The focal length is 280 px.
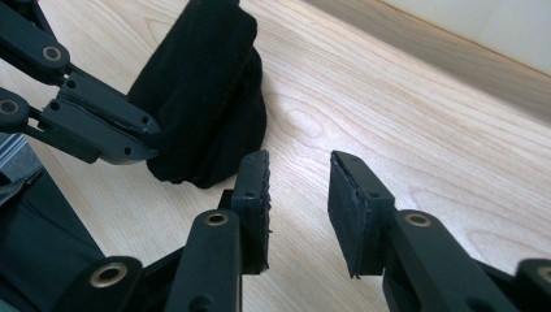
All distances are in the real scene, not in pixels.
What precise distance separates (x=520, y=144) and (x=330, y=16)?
128mm

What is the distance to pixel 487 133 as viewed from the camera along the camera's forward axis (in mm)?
137

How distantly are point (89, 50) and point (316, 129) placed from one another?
201 millimetres

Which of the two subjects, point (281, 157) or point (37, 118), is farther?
point (281, 157)

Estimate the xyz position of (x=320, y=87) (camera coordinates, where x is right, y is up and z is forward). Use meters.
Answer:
(0.027, 0.040, 0.167)

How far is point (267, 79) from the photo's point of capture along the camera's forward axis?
0.18 meters

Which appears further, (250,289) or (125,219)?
(125,219)

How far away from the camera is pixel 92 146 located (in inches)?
4.20

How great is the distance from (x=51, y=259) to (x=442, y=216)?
0.976 feet

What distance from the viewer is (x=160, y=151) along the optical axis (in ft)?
0.40

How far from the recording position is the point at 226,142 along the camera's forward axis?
5.81 inches

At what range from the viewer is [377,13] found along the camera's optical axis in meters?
0.18

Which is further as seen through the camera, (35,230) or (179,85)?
(35,230)

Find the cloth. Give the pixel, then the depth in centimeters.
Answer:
(208, 98), 12.0 centimeters

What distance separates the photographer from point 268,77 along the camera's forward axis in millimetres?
178

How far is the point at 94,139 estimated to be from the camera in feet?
0.34

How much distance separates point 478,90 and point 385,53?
0.172ft

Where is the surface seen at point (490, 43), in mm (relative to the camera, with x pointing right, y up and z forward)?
(110, 57, 144)
